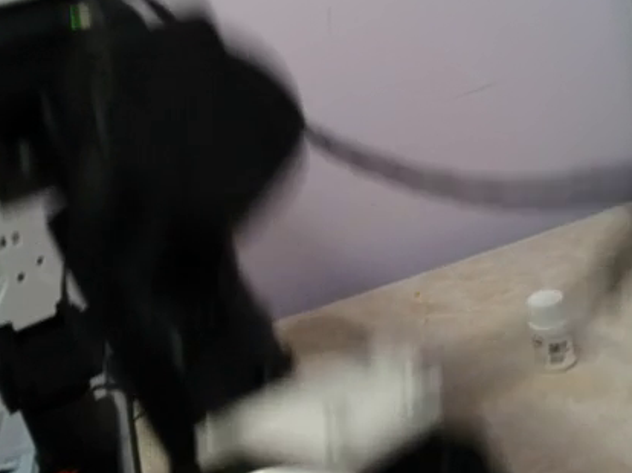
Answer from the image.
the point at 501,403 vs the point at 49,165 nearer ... point at 49,165
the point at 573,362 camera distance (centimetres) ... 60
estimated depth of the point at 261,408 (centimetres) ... 23
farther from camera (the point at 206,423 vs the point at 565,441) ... point at 565,441
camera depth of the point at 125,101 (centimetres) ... 19
